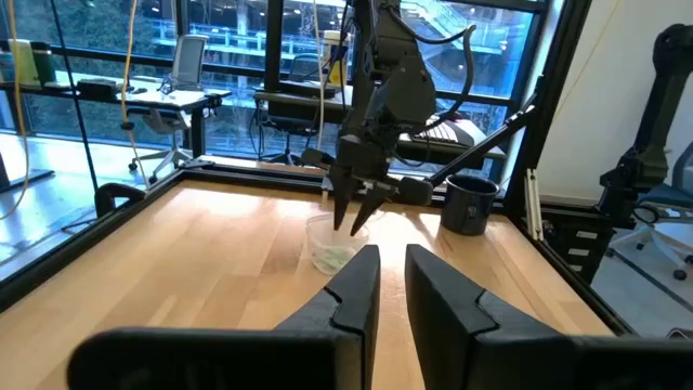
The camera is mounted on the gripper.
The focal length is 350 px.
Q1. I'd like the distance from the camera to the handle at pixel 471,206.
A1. That's 0.7 metres.

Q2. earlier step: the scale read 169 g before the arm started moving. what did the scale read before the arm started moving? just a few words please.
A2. it read 169 g

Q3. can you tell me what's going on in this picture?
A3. a black robot arm is reaching its gripper down to a clear plastic container on a wooden tabletop, with a dark mug nearby and office desks and chairs by the windows behind.

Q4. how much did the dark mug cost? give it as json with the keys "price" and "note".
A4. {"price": null, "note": "can't tell the mug's price from a photo"}

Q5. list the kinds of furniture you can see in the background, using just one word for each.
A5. desks, chairs

